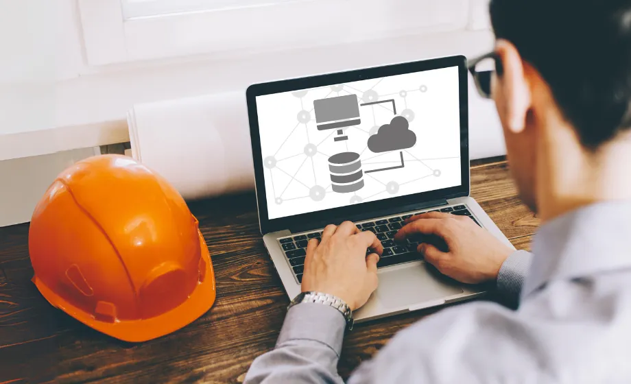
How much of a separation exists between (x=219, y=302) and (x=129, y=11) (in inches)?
28.4

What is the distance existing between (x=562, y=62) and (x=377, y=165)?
55cm

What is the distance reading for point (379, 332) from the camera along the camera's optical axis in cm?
86

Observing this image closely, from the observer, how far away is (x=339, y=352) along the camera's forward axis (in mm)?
790

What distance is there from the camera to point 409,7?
4.76 feet

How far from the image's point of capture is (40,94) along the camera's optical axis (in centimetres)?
123

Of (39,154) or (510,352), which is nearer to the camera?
(510,352)

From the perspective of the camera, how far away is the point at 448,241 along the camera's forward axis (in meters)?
0.96

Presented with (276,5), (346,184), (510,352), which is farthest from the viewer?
(276,5)

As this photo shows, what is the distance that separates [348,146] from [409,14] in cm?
56

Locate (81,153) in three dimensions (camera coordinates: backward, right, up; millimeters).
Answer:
(-1273, -503, 83)

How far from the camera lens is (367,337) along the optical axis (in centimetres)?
85

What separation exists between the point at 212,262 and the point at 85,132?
397mm

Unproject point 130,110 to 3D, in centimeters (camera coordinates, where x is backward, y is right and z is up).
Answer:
(-112, -35, 15)

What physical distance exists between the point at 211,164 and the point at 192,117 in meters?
0.10

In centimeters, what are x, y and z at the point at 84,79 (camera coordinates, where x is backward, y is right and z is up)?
(-128, -50, 24)

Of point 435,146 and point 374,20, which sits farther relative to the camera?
point 374,20

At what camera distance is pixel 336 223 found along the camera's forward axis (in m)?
1.06

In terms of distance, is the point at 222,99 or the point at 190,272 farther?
the point at 222,99

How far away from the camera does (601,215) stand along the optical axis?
56 cm

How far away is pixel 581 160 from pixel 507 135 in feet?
0.35

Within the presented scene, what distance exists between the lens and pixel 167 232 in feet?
2.80

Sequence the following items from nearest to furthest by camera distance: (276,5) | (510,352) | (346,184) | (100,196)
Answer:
(510,352)
(100,196)
(346,184)
(276,5)
